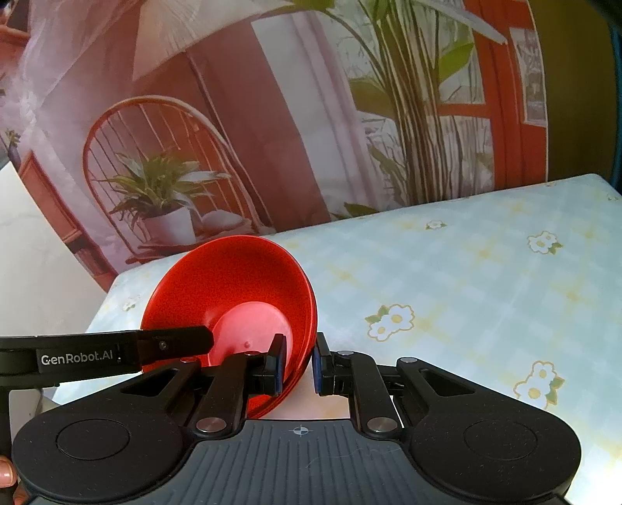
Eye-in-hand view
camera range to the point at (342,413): 20.8 cm
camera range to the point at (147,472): 3.8 cm
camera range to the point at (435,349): 21.7 cm
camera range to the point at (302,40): 29.5 cm
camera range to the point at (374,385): 7.4 cm
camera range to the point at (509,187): 36.1 cm
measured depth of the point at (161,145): 44.4 cm
